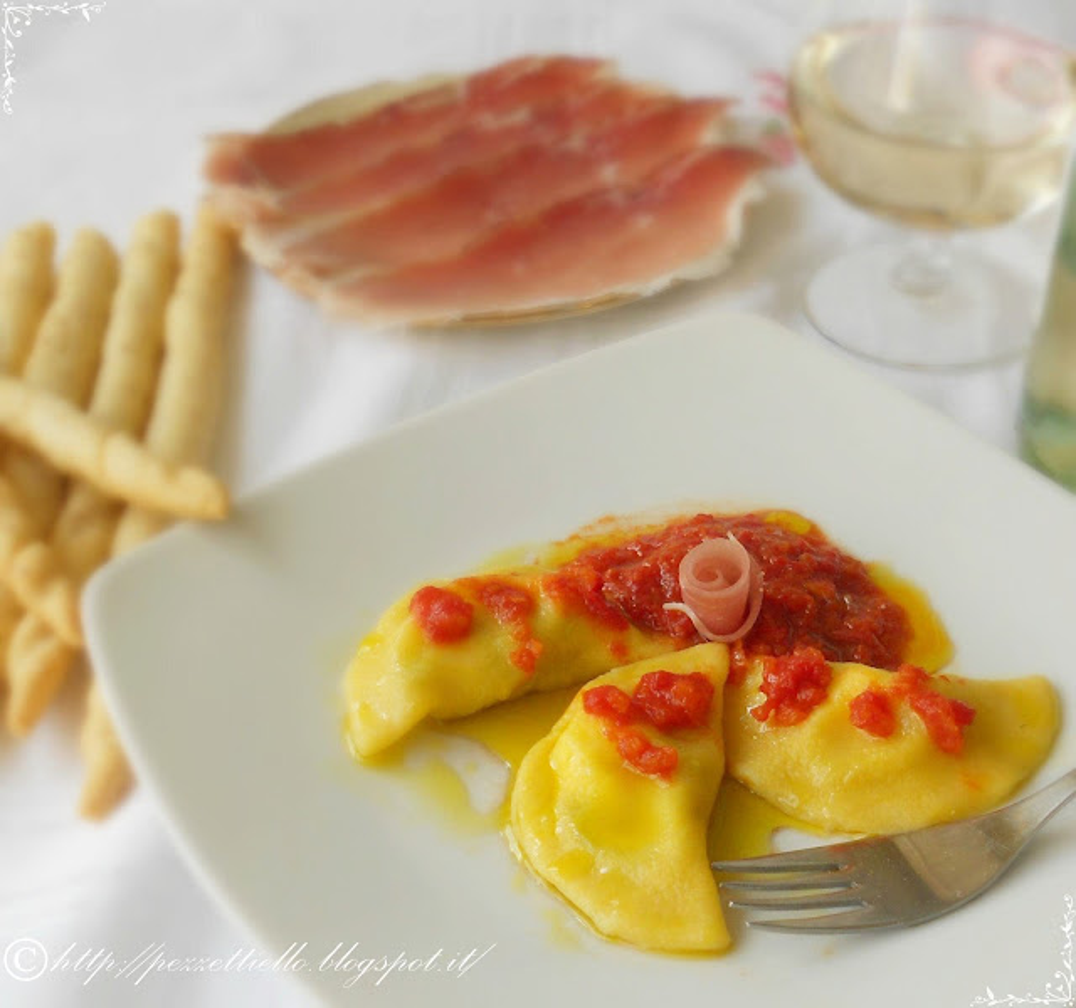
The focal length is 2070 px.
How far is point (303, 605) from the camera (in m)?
0.541
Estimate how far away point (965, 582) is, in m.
0.544
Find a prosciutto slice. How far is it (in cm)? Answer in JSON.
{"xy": [500, 192], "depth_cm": 73.1}
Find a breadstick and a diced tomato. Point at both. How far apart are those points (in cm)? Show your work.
Breadstick: at (170, 446), depth: about 62.9 cm
Diced tomato: at (792, 686), depth: about 51.2 cm
Difference in the image plane: about 18.5 cm
Depth difference = 62.9 - 51.2 = 11.7 cm
Distance = sqrt(difference in the image plane^2 + depth difference^2) = sqrt(18.5^2 + 11.7^2) = 21.9 cm
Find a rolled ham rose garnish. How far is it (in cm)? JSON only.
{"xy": [720, 590], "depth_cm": 51.8}
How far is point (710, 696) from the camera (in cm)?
50.9
